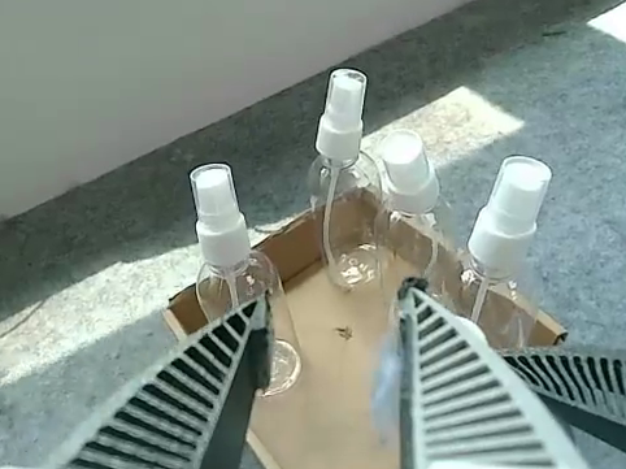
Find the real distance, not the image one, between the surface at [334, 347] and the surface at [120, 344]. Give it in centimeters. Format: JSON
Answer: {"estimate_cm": 12.6}
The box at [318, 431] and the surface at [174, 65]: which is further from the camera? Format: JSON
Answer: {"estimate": "surface at [174, 65]"}
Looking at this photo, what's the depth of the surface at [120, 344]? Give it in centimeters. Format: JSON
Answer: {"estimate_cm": 34.0}
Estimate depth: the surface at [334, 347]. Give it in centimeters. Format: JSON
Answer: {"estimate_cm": 31.8}
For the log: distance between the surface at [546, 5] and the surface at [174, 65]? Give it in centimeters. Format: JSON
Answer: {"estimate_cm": 30.6}
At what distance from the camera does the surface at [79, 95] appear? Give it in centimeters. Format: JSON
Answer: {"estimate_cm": 45.5}
